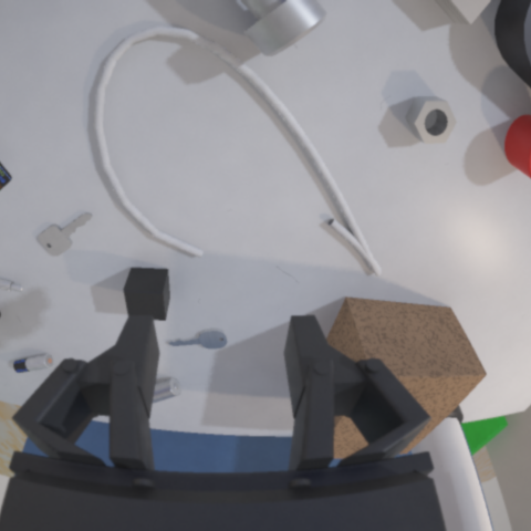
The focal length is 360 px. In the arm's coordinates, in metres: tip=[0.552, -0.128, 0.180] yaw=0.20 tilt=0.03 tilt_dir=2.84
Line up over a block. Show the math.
Block: at (147, 292)
Spot straight below the gripper: (226, 183)
Gap right in the picture: about -0.051 m
Gap up in the picture: about -0.064 m
Picture right, in the arm's axes = (cos(yaw), sin(yaw)) = (cos(0.20), sin(0.20)) = (0.980, 0.199)
Picture up, in the arm's axes = (-sin(yaw), cos(yaw)) = (-0.199, 0.980)
Move = gap right * picture right + gap up * picture up = -0.051 * (0.980, 0.199) + (-0.064) * (-0.199, 0.980) = (-0.037, -0.073) m
Goal = tip + move = (0.552, -0.128) + (-0.037, -0.073) = (0.515, -0.201) m
Distance to move = sqrt((-0.037)^2 + (-0.073)^2) = 0.082 m
Lined up to begin with (within 0.02 m)? 0.082 >= 0.02, so no
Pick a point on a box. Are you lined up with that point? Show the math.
Box: at (410, 354)
Spot straight below the gripper: (226, 183)
Gap right in the picture: about 0.131 m
Gap up in the picture: about -0.094 m
Picture right, in the arm's axes = (cos(yaw), sin(yaw)) = (cos(0.20), sin(0.20)) = (0.980, 0.199)
Picture up, in the arm's axes = (-sin(yaw), cos(yaw)) = (-0.199, 0.980)
Move = gap right * picture right + gap up * picture up = 0.131 * (0.980, 0.199) + (-0.094) * (-0.199, 0.980) = (0.147, -0.066) m
Goal = tip + move = (0.552, -0.128) + (0.147, -0.066) = (0.699, -0.194) m
Distance to move = sqrt(0.147^2 + (-0.066)^2) = 0.161 m
Lined up (within 0.02 m)? 0.161 >= 0.02, so no
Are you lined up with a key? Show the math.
Key: at (61, 236)
Spot straight below the gripper: (226, 183)
Gap right in the picture: about -0.115 m
Gap up in the picture: about -0.035 m
Picture right, in the arm's axes = (cos(yaw), sin(yaw)) = (cos(0.20), sin(0.20)) = (0.980, 0.199)
Picture up, in the arm's axes = (-sin(yaw), cos(yaw)) = (-0.199, 0.980)
Move = gap right * picture right + gap up * picture up = -0.115 * (0.980, 0.199) + (-0.035) * (-0.199, 0.980) = (-0.106, -0.057) m
Goal = tip + move = (0.552, -0.128) + (-0.106, -0.057) = (0.446, -0.185) m
Distance to move = sqrt((-0.106)^2 + (-0.057)^2) = 0.120 m
Lined up (within 0.02 m)? 0.120 >= 0.02, so no
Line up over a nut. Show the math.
Nut: at (440, 122)
Spot straight below the gripper: (226, 183)
Gap right in the picture: about 0.129 m
Gap up in the picture: about 0.051 m
Picture right, in the arm's axes = (cos(yaw), sin(yaw)) = (cos(0.20), sin(0.20)) = (0.980, 0.199)
Picture up, in the arm's axes = (-sin(yaw), cos(yaw)) = (-0.199, 0.980)
Move = gap right * picture right + gap up * picture up = 0.129 * (0.980, 0.199) + 0.051 * (-0.199, 0.980) = (0.116, 0.076) m
Goal = tip + move = (0.552, -0.128) + (0.116, 0.076) = (0.668, -0.052) m
Distance to move = sqrt(0.116^2 + 0.076^2) = 0.139 m
Lined up to begin with (within 0.02 m)? 0.139 >= 0.02, so no
